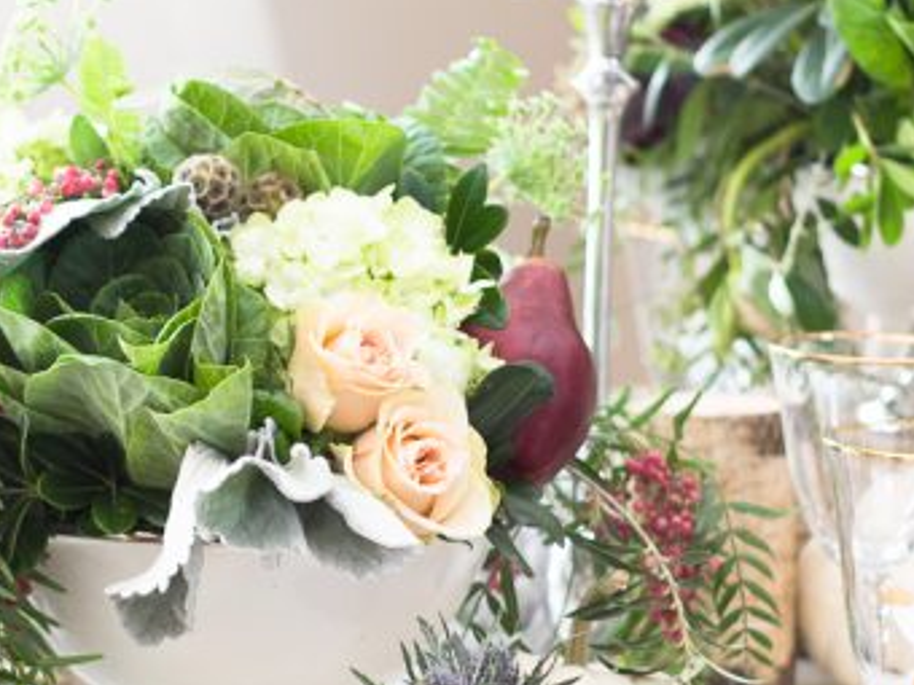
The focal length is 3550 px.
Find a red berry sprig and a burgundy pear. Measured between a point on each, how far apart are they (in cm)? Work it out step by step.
Red berry sprig: pixel (6, 240), depth: about 138.1 cm
Burgundy pear: pixel (555, 355), depth: about 142.0 cm
Offset in the image plane: about 22.1 cm
Depth offset = 142.0 - 138.1 = 3.9 cm
Distance = sqrt(offset in the image plane^2 + depth offset^2) = sqrt(22.1^2 + 3.9^2) = 22.4 cm
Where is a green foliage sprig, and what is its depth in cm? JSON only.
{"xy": [643, 570], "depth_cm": 147.4}
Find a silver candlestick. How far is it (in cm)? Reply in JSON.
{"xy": [603, 106], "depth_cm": 166.3}
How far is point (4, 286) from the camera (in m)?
1.38
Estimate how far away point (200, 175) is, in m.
1.41
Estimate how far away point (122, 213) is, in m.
1.37
